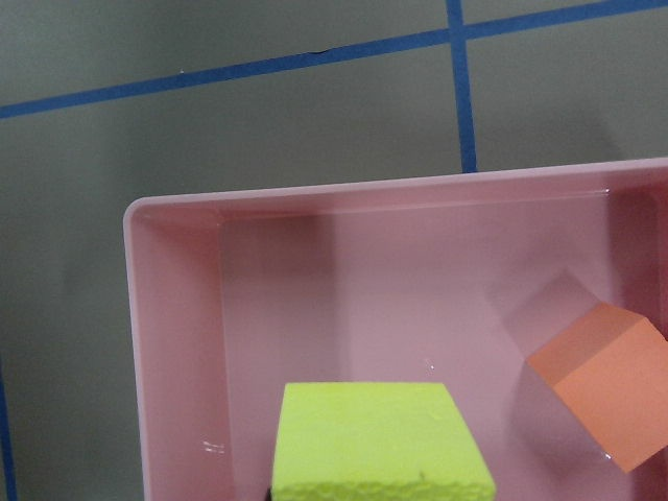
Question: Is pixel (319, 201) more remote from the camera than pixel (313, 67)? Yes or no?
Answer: no

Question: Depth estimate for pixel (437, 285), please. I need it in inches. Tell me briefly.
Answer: Roughly 13.3 inches.

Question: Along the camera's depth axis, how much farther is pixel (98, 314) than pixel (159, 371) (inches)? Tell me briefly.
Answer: Around 4.0 inches deeper.

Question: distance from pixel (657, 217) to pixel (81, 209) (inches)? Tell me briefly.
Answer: Around 16.6 inches, point to point.

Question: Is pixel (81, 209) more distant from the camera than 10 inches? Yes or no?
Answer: yes

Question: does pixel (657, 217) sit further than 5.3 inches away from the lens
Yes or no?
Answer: yes

